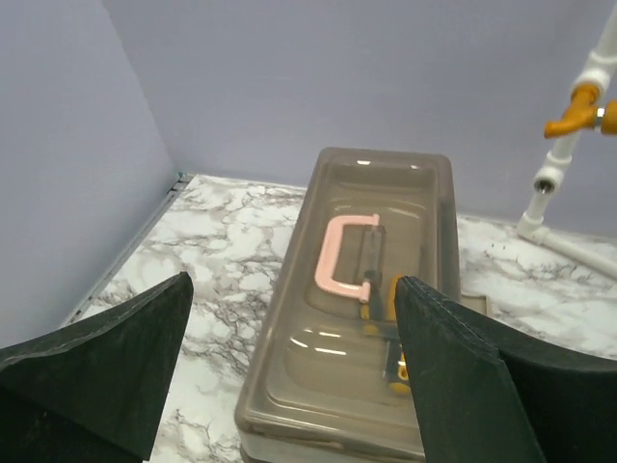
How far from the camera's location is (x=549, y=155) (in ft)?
1.879

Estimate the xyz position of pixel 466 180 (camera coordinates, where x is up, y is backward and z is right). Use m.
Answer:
(0.102, -0.693, 0.286)

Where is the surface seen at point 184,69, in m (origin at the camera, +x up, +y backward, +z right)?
(0.311, -0.702, -0.237)

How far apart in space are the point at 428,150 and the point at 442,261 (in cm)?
30.7

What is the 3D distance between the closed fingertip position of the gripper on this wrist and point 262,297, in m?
0.508

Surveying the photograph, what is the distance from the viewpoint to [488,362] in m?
0.071

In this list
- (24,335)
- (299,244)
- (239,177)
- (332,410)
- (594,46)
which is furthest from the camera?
(239,177)

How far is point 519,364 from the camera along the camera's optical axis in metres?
0.062

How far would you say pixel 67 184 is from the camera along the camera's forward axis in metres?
0.643

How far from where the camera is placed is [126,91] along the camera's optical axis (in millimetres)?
730

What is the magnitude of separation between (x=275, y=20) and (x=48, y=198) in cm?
46.6

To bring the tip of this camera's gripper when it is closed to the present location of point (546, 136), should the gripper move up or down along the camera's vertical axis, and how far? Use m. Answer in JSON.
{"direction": "up", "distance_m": 0.135}

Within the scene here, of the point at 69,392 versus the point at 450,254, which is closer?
the point at 69,392

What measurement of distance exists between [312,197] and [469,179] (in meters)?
0.350

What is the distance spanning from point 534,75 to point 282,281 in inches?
18.10

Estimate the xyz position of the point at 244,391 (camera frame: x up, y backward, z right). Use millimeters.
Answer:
(-145, -351, -62)

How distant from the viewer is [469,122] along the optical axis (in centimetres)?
61.2

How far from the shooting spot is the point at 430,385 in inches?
4.14

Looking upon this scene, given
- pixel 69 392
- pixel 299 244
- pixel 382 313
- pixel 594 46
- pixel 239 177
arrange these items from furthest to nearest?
pixel 239 177 > pixel 594 46 > pixel 299 244 > pixel 382 313 > pixel 69 392

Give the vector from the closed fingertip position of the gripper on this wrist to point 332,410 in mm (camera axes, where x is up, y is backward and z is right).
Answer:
(-140, -193, 26)

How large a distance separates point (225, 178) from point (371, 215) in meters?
0.482

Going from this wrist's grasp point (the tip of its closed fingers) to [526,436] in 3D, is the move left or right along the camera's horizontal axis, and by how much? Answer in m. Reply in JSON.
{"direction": "right", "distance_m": 0.043}

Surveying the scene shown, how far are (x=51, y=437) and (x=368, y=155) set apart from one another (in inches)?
20.23

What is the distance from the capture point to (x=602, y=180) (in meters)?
0.605

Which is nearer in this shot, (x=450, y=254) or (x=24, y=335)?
(x=450, y=254)

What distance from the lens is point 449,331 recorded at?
90mm

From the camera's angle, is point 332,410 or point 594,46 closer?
point 332,410
